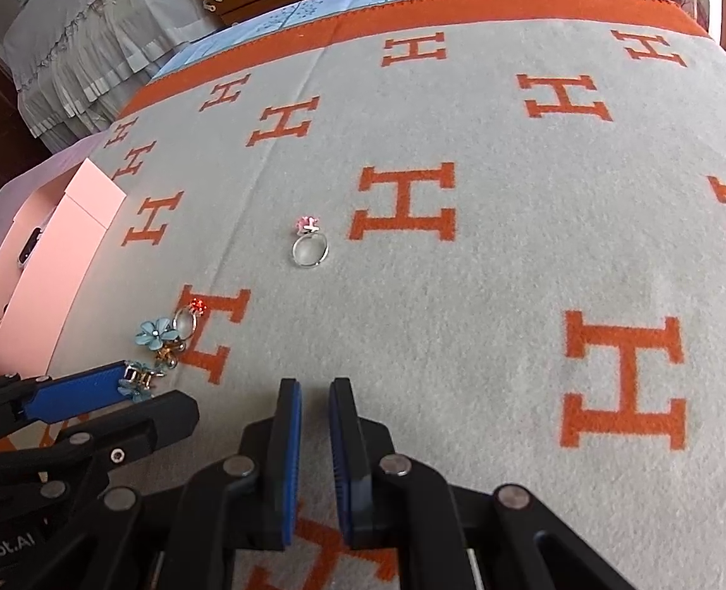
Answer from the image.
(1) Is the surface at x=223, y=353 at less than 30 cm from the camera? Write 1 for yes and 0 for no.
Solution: 1
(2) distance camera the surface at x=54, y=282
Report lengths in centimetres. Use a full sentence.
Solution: In this image, the depth of the surface at x=54, y=282 is roughly 21 cm.
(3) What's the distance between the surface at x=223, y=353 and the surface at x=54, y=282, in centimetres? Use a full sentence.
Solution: Taking depth into account, the surface at x=223, y=353 and the surface at x=54, y=282 are 16 cm apart.
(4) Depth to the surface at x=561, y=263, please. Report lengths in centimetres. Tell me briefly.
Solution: The depth of the surface at x=561, y=263 is 13 cm.
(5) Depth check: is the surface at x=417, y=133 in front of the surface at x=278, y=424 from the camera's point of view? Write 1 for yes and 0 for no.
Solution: 0
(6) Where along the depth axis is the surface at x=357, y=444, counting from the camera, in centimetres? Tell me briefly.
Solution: The scene depth at the surface at x=357, y=444 is 9 cm.
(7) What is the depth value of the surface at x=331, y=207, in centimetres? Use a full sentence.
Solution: The camera is separated from the surface at x=331, y=207 by 18 cm.
